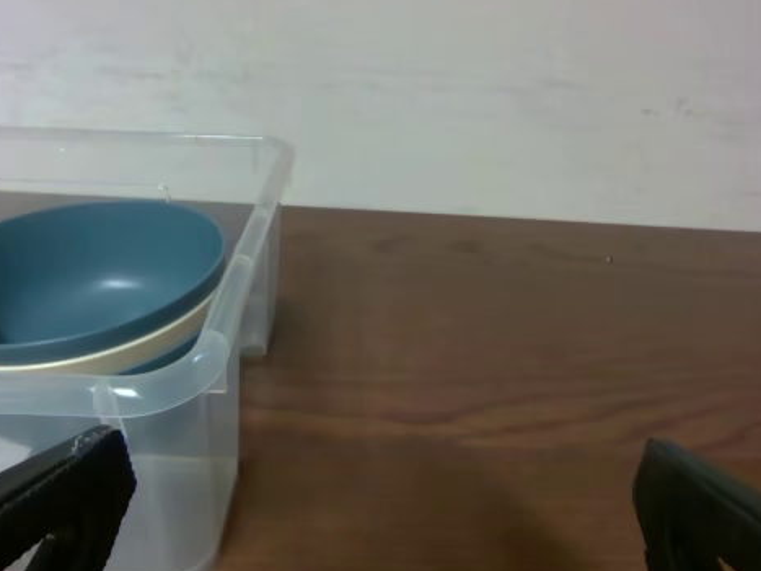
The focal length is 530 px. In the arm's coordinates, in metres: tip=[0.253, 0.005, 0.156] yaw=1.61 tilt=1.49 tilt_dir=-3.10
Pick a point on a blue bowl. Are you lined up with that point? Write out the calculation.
Blue bowl: at (62, 283)
Going straight down, the gripper lands: below the picture
Offset right in the picture ≈ -0.213 m
Offset up in the picture ≈ 0.241 m
Picture right, in the arm's axes = (cos(yaw), sin(yaw)) = (cos(1.61), sin(1.61)) = (-0.039, 0.999)
Picture up, in the arm's axes = (-sin(yaw), cos(yaw)) = (-0.999, -0.039)
Move = offset right * picture right + offset up * picture up = -0.213 * (-0.039, 0.999) + 0.241 * (-0.999, -0.039) = (-0.232, -0.222) m
New position = tip + move = (0.253, 0.005) + (-0.232, -0.222) = (0.021, -0.217) m
Distance to move = sqrt((-0.232)^2 + (-0.222)^2) = 0.321 m
Lined up (within 0.02 m)? 0.321 >= 0.02, so no
